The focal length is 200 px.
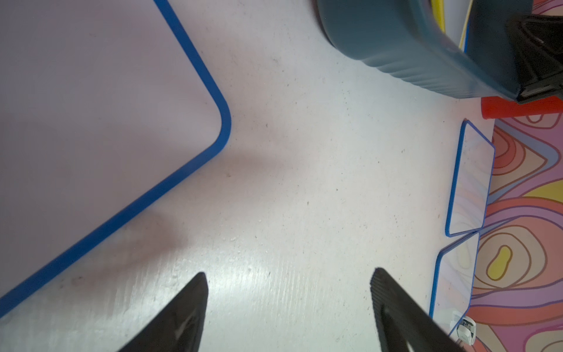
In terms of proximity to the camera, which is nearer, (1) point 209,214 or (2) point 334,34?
(1) point 209,214

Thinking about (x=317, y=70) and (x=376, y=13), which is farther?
(x=317, y=70)

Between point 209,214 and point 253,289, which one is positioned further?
point 253,289

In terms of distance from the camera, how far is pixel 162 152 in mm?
99

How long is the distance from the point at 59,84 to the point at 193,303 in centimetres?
9.8

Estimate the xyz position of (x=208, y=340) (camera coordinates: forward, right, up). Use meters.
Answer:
(0.122, -0.046, -0.097)

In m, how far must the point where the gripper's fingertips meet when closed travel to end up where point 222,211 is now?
0.052

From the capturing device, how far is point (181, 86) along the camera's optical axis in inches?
3.95

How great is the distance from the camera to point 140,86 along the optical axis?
9.1cm

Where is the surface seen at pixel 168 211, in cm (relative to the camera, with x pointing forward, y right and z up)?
(10.3, -5.9, -1.9)

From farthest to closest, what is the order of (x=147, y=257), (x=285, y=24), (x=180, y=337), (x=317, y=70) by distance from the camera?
(x=317, y=70) → (x=285, y=24) → (x=147, y=257) → (x=180, y=337)

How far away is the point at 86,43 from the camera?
8.0 cm

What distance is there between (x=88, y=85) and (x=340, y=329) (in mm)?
263

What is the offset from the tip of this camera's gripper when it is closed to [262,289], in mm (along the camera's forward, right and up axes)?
(47, -14, -28)

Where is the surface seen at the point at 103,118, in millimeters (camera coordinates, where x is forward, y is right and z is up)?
(85, -77, 22)

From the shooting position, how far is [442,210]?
34.9 cm

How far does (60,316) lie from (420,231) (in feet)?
1.230

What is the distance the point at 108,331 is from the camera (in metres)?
0.093

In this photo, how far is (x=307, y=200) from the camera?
15.9 centimetres

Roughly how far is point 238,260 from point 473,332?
27.87 inches

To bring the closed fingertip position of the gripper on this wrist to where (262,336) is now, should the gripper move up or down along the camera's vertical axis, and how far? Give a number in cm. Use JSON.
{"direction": "down", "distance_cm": 6.3}

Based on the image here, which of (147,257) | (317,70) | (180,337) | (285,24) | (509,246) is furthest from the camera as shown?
(509,246)

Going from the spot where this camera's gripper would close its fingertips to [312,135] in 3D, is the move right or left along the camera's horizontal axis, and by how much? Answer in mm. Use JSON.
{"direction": "right", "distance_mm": 24}

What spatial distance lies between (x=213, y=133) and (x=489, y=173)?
71.2 cm

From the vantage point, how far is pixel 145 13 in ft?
0.293

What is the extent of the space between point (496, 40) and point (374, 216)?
30.9 centimetres

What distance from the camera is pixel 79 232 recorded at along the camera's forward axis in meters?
0.084
